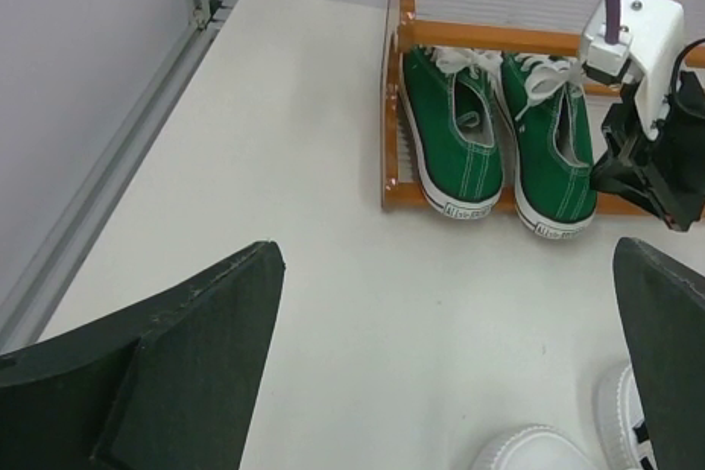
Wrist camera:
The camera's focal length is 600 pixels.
The green shoe located at (445, 85), left or right of the fingertips, and how much? Roughly 1 millimetre left.
how far forward must the claw go to be level with the green shoe located at (445, 85) 303 millimetres.
